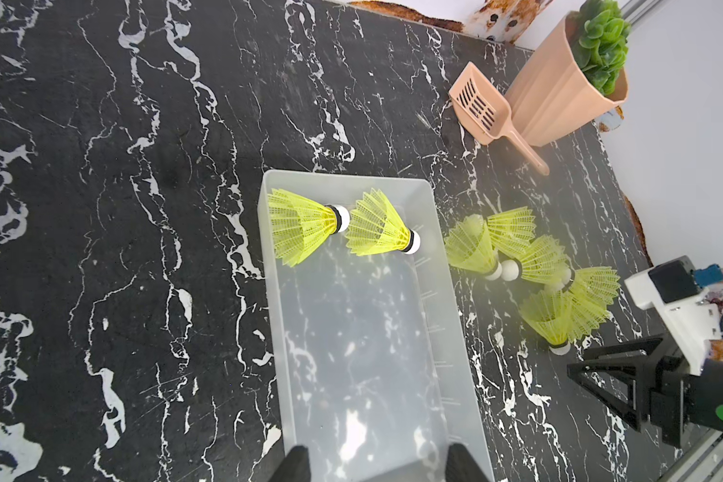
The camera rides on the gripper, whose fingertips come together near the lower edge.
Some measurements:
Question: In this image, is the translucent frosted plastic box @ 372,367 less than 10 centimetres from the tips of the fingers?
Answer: No.

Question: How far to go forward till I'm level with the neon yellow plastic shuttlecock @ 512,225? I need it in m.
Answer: I'd say 0.32 metres.

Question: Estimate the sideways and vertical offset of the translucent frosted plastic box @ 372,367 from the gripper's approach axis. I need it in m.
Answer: It's 0.01 metres to the left and 0.13 metres down in the gripper's frame.

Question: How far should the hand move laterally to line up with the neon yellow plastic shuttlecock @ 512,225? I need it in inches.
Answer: 7 inches to the right, more or less.

